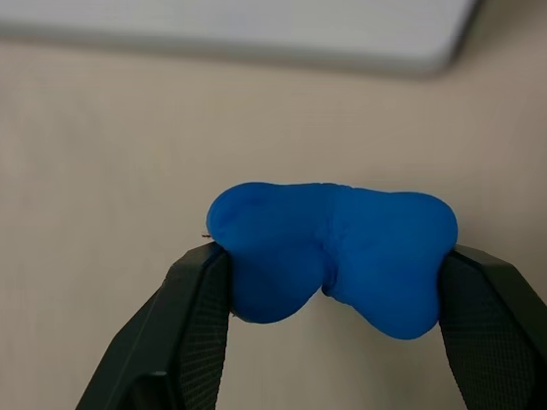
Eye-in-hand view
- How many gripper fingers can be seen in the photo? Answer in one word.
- Two
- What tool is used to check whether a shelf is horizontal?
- A spirit level
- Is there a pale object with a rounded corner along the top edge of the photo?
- Yes, there is
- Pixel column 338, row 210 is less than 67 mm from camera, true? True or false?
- false
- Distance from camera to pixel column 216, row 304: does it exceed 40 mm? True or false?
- true
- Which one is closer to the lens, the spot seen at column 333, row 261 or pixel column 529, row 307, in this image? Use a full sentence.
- Comparing the spot seen at column 333, row 261 with pixel column 529, row 307, the nearer to the camera is pixel column 529, row 307.
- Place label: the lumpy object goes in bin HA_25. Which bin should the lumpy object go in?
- Bin HA_25
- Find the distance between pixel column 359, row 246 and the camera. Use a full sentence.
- The camera sees pixel column 359, row 246 at a depth of 91 mm.
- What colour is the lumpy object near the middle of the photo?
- Bright blue
